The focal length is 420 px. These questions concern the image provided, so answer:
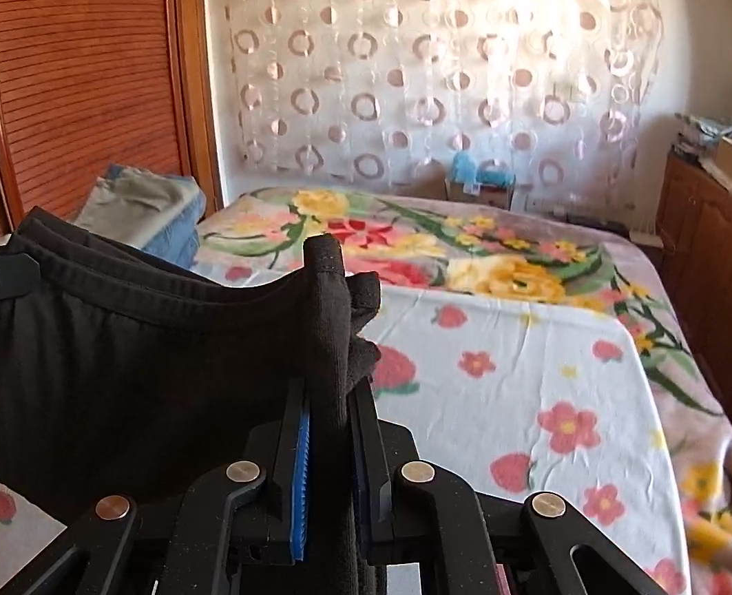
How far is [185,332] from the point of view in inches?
6.26

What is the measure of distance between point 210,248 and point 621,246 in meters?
1.243

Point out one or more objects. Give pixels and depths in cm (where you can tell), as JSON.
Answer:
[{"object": "fabric", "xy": [139, 377]}, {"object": "bed", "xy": [525, 364], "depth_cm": 35.4}]

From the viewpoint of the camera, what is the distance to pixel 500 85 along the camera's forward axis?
66.66 inches

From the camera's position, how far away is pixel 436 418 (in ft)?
1.010

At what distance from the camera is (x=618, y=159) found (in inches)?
65.37

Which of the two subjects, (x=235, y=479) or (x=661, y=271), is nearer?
(x=235, y=479)

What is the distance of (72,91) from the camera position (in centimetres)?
75.9

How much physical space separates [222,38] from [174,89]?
104.5cm

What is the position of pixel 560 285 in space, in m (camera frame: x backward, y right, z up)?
(-0.995, 0.479, 0.028)

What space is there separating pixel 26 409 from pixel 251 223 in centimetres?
113.3

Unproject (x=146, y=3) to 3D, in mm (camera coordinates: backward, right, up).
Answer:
(-890, -593, 824)

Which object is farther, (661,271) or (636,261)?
(661,271)

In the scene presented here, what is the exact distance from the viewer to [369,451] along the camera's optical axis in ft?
0.272

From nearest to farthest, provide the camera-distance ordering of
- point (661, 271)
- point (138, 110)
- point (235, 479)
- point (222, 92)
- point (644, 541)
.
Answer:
point (235, 479) → point (644, 541) → point (138, 110) → point (661, 271) → point (222, 92)

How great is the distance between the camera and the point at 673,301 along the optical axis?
152.2 centimetres

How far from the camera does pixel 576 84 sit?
1.568 metres

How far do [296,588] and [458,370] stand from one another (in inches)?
10.78
